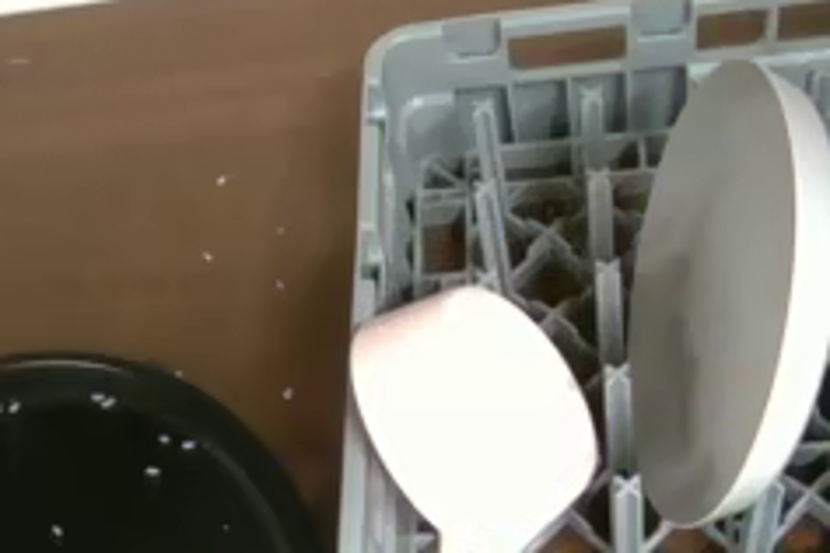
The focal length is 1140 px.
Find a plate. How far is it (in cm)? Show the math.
Location: (740, 246)
Edges: (709, 519), (759, 67)
Apparent size = sqrt((759 - 709)^2 + (519 - 67)^2) = 455 px
Real size ≈ 16.7 cm
Distance = focal length * real size / apparent size = 1140 * 16.7 / 455 = 41.8 cm
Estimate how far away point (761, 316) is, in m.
0.40
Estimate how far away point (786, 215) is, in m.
0.38
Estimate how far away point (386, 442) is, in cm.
44.5
